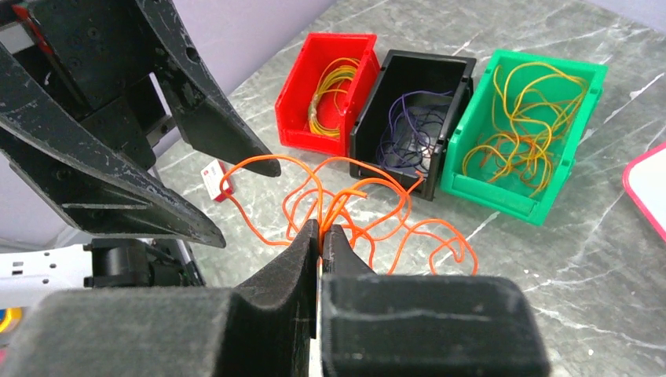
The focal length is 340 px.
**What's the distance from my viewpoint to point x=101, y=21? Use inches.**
~6.3 in

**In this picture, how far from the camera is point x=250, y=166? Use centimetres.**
~21.0 cm

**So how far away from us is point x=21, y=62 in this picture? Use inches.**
~5.5 in

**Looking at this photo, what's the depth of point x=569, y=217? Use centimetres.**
~39.3 cm

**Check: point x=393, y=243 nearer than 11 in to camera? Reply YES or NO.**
NO

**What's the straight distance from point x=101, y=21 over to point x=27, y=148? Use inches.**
~2.6 in

